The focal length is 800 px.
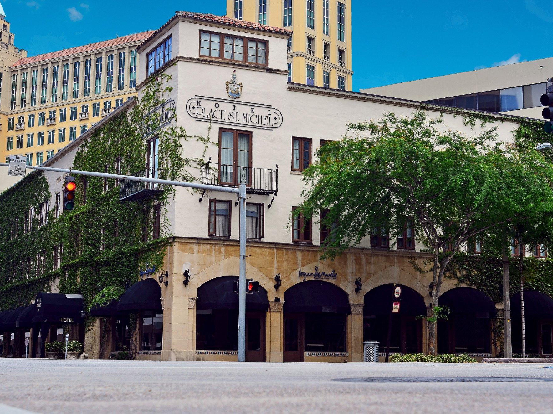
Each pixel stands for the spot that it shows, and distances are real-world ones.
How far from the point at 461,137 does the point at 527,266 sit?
10692mm

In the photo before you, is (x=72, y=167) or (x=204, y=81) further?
(x=72, y=167)

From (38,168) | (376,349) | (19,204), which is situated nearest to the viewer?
(38,168)

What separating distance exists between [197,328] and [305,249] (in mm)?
6511

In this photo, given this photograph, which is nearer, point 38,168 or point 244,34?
point 38,168

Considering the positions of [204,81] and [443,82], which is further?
[443,82]

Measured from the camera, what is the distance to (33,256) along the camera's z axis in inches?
2246

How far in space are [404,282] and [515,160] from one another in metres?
8.53

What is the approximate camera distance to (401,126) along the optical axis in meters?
37.2

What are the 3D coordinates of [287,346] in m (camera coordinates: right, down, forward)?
(0.52, 6.65, 38.37)

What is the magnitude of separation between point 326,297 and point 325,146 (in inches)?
286

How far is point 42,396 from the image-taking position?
8.17 metres

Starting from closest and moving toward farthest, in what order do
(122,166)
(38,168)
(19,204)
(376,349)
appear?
1. (38,168)
2. (376,349)
3. (122,166)
4. (19,204)

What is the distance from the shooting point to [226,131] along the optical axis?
3836 cm

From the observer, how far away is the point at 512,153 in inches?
1484

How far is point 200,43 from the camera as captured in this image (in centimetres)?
3882

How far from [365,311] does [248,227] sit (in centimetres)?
726

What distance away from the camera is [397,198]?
36445mm

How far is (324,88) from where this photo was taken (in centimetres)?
4084

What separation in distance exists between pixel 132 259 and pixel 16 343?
71.6ft

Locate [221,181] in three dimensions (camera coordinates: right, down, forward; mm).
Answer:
(-2604, -1222, 37830)

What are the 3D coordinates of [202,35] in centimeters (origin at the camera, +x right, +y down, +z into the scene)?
(-358, -833, 3900)

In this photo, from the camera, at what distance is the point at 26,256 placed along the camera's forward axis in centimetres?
5884
